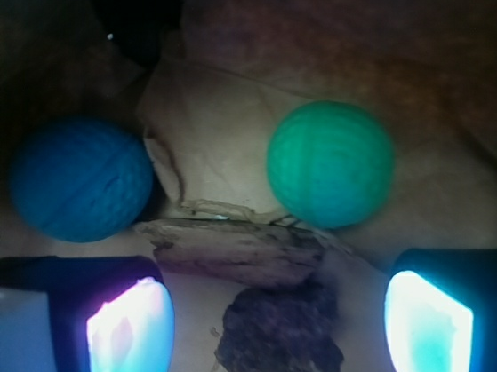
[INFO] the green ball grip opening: 0.04 m.
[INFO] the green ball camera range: 0.08 m.
